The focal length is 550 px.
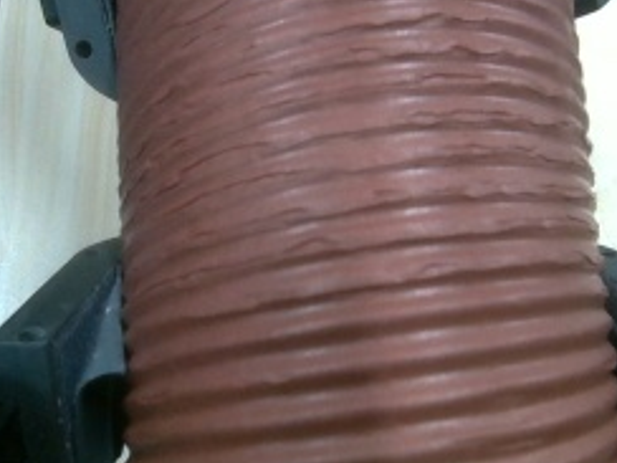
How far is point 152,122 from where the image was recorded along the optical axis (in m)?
0.067

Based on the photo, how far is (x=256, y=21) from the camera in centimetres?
6.0

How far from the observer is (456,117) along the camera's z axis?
58mm

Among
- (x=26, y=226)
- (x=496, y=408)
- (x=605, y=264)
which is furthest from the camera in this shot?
(x=26, y=226)

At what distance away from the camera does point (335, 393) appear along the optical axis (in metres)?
0.052

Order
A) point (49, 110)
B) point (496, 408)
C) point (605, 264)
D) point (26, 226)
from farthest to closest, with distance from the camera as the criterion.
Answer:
point (49, 110), point (26, 226), point (605, 264), point (496, 408)

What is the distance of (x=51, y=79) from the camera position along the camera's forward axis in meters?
0.246

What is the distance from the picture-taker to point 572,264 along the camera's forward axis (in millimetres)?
63

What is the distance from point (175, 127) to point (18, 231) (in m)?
0.159

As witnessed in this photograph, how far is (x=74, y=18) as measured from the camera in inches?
3.59

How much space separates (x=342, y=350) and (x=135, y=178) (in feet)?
0.116

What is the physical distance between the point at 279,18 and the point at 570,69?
0.039 metres

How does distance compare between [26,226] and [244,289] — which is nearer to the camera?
[244,289]

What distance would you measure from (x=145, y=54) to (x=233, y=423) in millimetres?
46

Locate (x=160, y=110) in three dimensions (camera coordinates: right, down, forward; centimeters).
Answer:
(-1.8, -1.5, 6.6)

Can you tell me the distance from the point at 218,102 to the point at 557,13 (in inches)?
1.77

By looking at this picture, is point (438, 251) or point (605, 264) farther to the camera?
point (605, 264)

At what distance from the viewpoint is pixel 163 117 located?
2.57 inches

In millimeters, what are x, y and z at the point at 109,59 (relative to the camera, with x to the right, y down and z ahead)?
(-34, -30, 93)

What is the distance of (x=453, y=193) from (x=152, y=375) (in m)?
0.039

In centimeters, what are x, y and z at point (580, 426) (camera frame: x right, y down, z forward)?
(2.8, 2.0, 5.7)

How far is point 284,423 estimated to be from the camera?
5.2 centimetres
